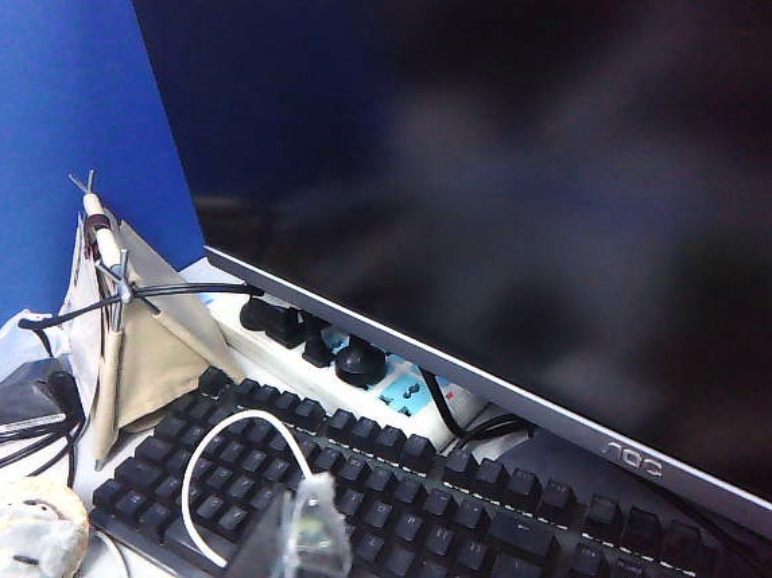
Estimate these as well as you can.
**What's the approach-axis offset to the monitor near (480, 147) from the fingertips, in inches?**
6.0 inches from the fingertips.

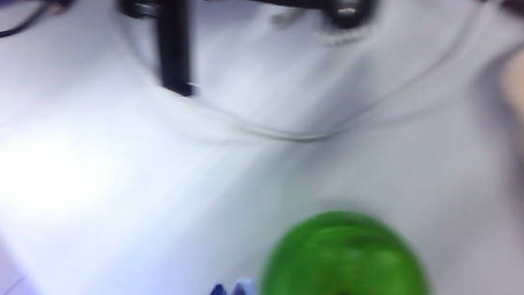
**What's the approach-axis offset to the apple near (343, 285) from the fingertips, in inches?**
2.3 inches from the fingertips.

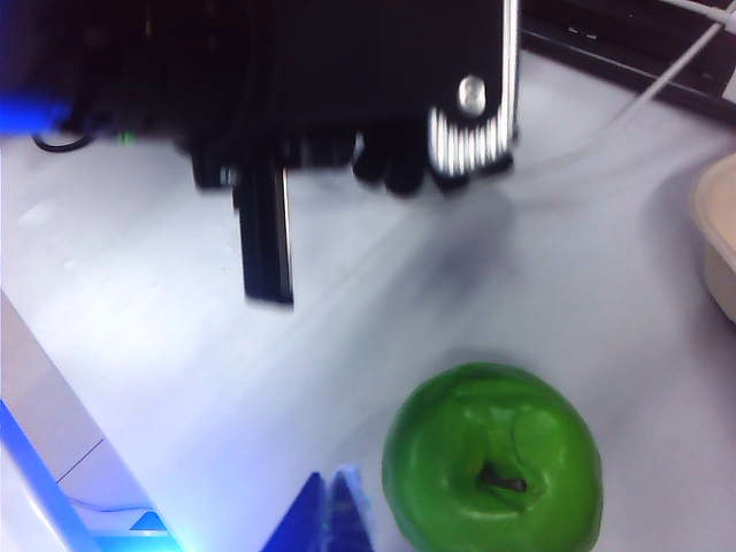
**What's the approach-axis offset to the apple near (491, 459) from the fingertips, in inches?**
2.4 inches from the fingertips.

